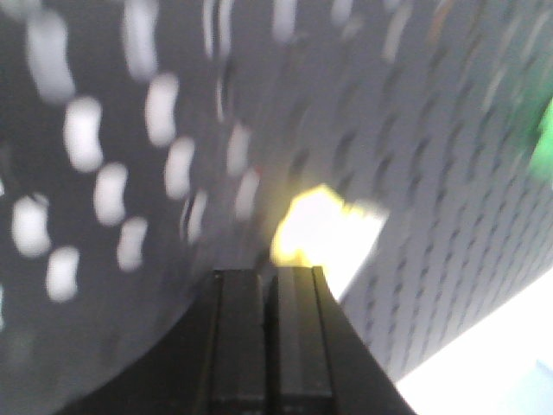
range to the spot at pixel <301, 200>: 5.0 in
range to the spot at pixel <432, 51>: 4.9 in
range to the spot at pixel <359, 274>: 6.7 in
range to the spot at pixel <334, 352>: 3.1 in
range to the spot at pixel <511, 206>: 8.3 in
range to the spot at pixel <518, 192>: 8.2 in
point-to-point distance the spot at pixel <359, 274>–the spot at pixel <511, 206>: 3.8 in
